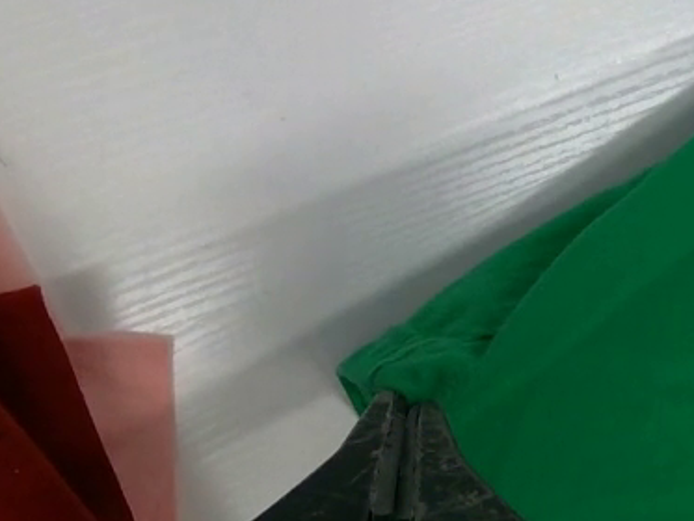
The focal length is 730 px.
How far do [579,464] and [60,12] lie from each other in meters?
0.22

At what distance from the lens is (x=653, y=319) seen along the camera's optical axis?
25.0 cm

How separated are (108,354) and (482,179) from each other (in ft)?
0.44

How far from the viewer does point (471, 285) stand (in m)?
0.24

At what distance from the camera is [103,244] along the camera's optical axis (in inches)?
9.40

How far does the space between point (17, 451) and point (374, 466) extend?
0.11m

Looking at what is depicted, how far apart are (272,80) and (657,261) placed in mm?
145

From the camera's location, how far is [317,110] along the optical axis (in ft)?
0.80

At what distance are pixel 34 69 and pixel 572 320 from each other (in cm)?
18.8

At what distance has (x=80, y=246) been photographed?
0.781 ft

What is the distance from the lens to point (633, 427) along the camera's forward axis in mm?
249

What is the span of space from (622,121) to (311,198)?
4.45 inches

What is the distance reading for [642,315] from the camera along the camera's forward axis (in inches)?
9.83

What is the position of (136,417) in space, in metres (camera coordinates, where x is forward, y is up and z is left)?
(0.235, -0.050, 0.065)

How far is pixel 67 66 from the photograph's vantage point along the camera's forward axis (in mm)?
237

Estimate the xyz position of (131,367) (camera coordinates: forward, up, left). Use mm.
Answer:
(235, -34, 67)

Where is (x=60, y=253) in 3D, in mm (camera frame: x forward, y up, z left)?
(238, 1, 87)

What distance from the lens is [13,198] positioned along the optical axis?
23.7cm
